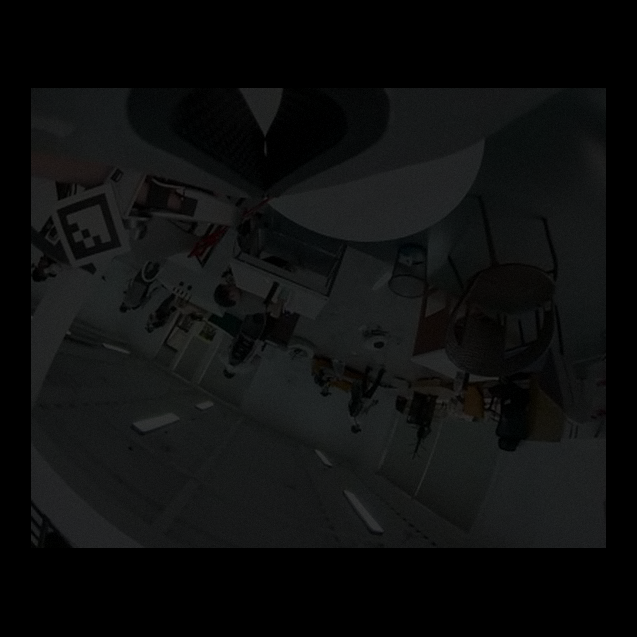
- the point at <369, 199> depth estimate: 0.44 meters
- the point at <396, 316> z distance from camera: 2.87 meters
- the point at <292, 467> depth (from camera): 4.05 meters
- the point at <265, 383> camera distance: 4.90 meters
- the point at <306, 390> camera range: 5.27 meters
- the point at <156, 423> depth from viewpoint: 2.15 meters
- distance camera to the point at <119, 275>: 3.50 meters
